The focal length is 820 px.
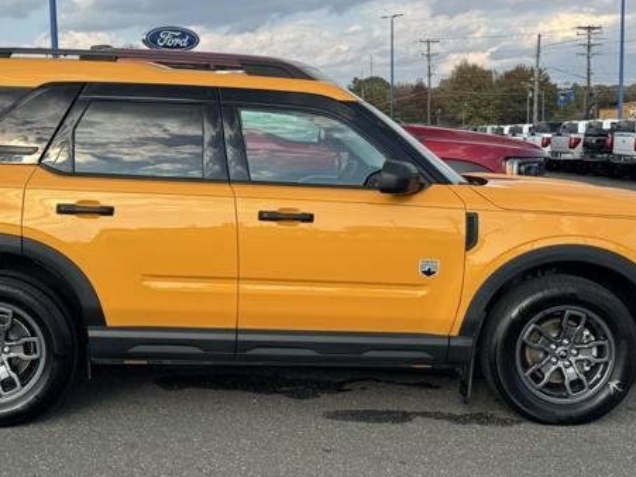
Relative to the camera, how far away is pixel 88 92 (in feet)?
14.1

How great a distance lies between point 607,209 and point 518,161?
4.25 meters

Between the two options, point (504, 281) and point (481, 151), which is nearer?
point (504, 281)

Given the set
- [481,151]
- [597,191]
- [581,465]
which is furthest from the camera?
[481,151]

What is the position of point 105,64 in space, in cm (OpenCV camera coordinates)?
(-115, -94, 440)

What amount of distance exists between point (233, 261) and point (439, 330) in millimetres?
1139

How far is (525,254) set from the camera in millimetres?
4364

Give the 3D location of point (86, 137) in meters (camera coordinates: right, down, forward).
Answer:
(-1.21, -0.53, 4.25)

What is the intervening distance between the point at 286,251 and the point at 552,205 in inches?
57.0

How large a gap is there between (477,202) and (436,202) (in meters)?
0.23

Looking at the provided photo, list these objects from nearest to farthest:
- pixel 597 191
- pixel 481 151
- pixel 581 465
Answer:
pixel 581 465, pixel 597 191, pixel 481 151

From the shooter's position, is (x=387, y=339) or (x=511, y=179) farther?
(x=511, y=179)

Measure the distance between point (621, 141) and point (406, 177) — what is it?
24.1 meters

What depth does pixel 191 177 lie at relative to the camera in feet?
13.9

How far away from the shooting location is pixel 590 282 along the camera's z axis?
450 centimetres

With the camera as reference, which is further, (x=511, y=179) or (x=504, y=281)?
(x=511, y=179)

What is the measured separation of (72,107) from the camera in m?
4.26

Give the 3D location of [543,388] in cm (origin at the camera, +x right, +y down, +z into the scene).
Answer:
(123, 82, 456)

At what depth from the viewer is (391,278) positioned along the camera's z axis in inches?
168

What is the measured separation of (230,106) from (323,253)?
3.04 ft

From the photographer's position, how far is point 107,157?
13.9ft

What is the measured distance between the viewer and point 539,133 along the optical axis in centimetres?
3534

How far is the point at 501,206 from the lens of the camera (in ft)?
14.4
